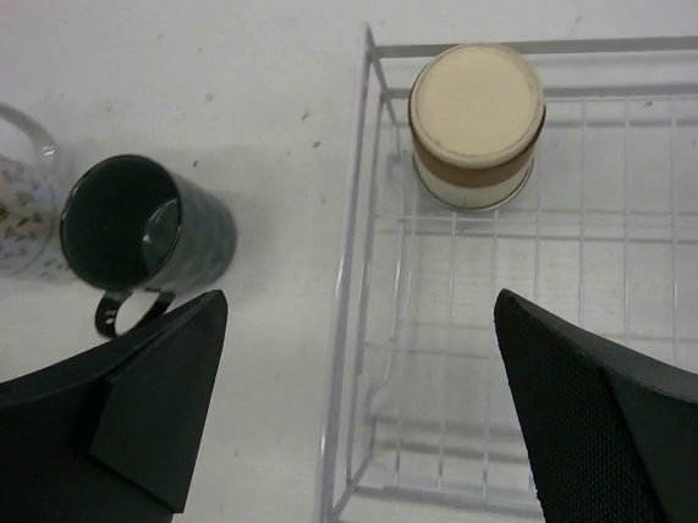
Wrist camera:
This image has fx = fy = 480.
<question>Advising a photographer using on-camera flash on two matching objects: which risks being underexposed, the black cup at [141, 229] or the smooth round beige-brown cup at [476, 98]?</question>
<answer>the black cup</answer>
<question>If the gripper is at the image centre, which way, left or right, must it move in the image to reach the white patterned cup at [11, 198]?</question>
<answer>left</answer>
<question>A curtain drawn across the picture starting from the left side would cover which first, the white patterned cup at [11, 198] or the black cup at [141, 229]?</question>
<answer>the white patterned cup</answer>
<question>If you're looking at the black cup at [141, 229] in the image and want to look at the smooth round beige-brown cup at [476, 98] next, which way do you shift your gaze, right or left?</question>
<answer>right</answer>
